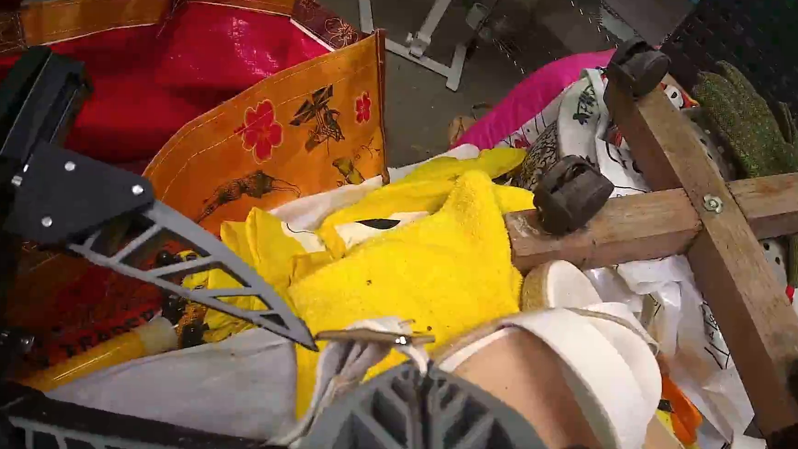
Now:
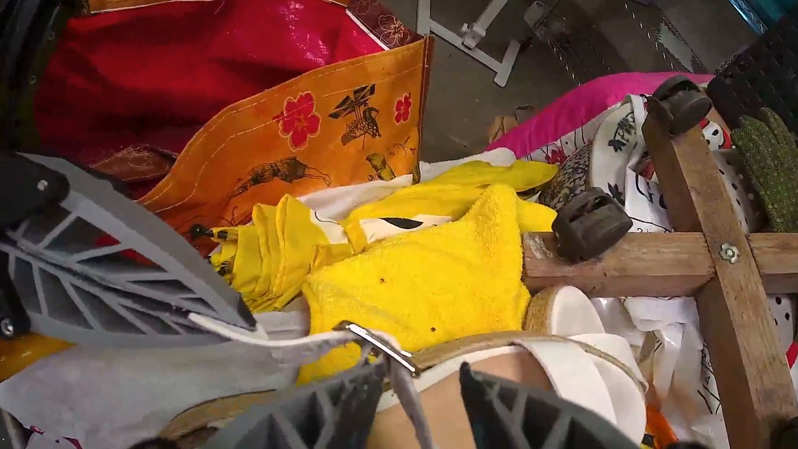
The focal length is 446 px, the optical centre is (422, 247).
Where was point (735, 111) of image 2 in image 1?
[690, 72]
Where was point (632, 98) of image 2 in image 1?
[589, 72]
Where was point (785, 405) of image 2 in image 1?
[797, 346]
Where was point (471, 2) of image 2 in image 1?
[413, 13]
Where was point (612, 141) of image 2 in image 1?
[576, 114]
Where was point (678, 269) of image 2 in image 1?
[665, 227]
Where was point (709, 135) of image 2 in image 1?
[670, 97]
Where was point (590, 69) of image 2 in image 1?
[538, 62]
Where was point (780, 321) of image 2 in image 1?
[773, 265]
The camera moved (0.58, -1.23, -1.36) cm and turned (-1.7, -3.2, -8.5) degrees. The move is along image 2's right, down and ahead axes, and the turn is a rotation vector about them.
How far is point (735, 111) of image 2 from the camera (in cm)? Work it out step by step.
Match in image 1: (690, 72)
Lens distortion: too large to triangulate
Estimated depth ≈ 58.9 cm
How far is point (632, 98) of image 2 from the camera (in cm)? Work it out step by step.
Match in image 1: (589, 72)
Lens distortion: small
Without the rotation = (589, 72) rotated by (1.7, 3.2, 8.5) degrees = (646, 82)
Disparity in y = 82 - 98 = -16 px
Pixels from centre = 82 - 247 = -165 px
Depth = (focal length × move down - pixels from centre × move ahead) / disparity = (446 × (-1.23) - (-165) × (-1.36)) / (-16) = (-548.58 - 224.4) / (-16) = -772.98 / (-16) = 48.3 cm
